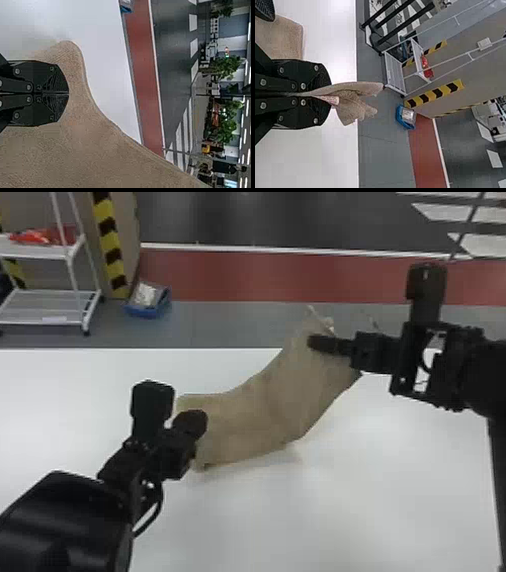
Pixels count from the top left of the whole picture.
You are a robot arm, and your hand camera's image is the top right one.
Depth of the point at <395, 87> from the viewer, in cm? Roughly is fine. about 221 centimeters
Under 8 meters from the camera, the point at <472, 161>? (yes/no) yes
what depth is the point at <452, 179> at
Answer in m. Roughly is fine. about 2.70 meters
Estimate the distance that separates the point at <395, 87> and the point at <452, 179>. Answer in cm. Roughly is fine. about 185 centimeters
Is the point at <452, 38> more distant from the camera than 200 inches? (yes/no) no
